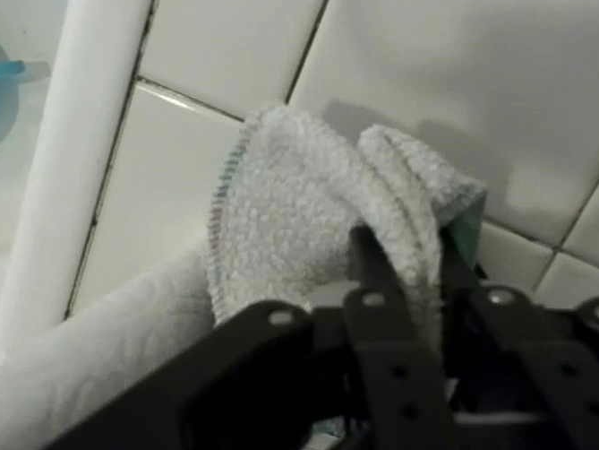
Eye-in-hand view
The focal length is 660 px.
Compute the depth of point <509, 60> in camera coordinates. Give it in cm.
22.0 cm
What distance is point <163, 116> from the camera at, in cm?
24.6 cm
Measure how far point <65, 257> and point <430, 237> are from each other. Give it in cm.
17.7 cm
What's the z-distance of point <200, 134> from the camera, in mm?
247 mm
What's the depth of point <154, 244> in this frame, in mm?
267 mm
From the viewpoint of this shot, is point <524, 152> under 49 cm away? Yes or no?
Yes
